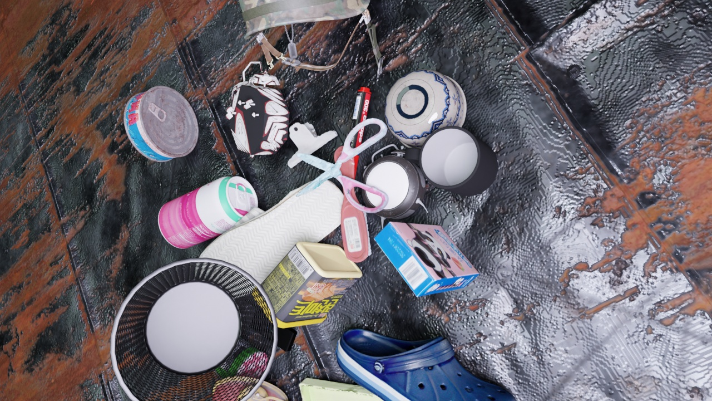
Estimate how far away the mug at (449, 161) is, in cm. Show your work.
Opposite edges: (430, 134), (485, 190)
Real size ≈ 10.3 cm
Apparent size = √((485 - 430)² + (190 - 134)²) = 78 px
Focal length ≈ 510 px
Depth = focal length × real size / apparent size = 510 × 10.3 / 78 = 67.3 cm
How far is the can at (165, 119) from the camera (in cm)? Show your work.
Opposite edges: (160, 86), (160, 161)
Real size ≈ 13.7 cm
Apparent size = 161 - 86 = 75 px
Depth = focal length × real size / apparent size = 510 × 13.7 / 75 = 93.2 cm
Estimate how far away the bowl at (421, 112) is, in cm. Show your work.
Opposite edges: (385, 108), (467, 108)
Real size ≈ 11.4 cm
Apparent size = 467 - 385 = 82 px
Depth = focal length × real size / apparent size = 510 × 11.4 / 82 = 70.9 cm
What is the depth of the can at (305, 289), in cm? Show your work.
Opposite edges: (343, 250), (278, 327)
Real size ≈ 14.4 cm
Apparent size = √((343 - 278)² + (327 - 250)²) = 101 px
Depth = focal length × real size / apparent size = 510 × 14.4 / 101 = 72.7 cm
